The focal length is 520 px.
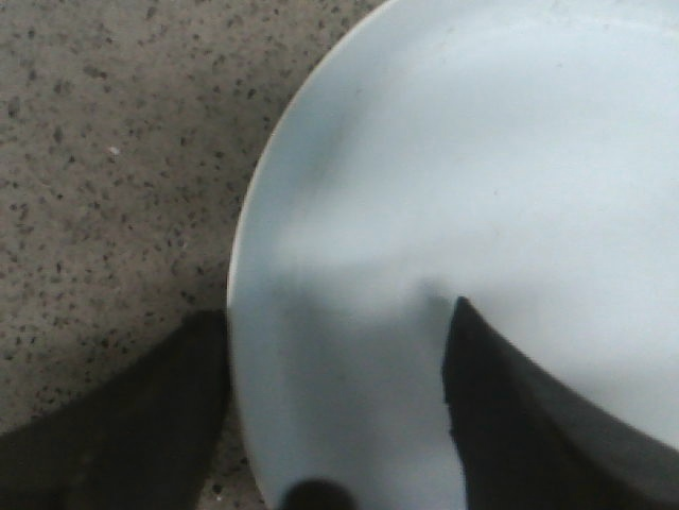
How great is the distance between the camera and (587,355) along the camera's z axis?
0.135 metres

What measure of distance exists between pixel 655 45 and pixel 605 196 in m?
0.045

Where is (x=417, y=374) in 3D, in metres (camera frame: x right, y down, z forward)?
(0.020, 0.037, 0.133)

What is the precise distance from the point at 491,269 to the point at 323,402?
0.055m

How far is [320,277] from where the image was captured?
13.5cm

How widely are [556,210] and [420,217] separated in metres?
0.036

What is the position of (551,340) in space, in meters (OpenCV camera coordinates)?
(0.055, 0.028, 0.136)

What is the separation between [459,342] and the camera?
0.377 ft

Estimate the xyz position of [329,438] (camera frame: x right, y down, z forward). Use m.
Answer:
(-0.003, 0.052, 0.131)

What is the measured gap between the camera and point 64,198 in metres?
0.137

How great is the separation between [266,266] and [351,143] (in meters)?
0.039

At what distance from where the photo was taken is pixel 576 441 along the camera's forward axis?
7.1 centimetres

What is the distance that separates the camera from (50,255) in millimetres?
135

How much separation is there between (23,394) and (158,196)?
0.059m

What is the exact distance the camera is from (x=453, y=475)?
13.1 cm

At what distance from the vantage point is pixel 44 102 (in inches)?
5.49

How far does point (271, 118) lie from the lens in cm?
14.0

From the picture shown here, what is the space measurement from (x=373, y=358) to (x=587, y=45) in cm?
10.3
